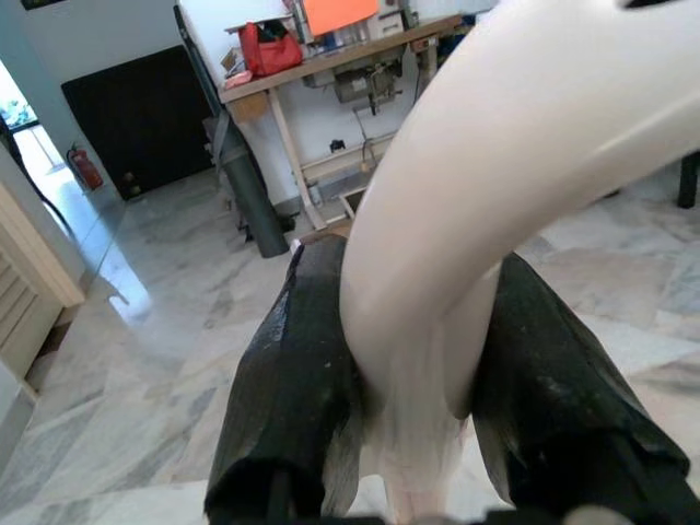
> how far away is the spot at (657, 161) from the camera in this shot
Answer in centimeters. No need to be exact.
6 centimeters from the camera.
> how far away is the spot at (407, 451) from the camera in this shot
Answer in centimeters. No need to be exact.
8 centimeters from the camera.
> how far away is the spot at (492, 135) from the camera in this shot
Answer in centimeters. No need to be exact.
7 centimeters from the camera.
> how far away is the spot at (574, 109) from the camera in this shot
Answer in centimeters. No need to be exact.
6 centimeters from the camera.
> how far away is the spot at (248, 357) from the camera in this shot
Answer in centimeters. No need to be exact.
7 centimeters from the camera.
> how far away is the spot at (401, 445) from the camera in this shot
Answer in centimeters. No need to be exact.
8 centimeters from the camera.
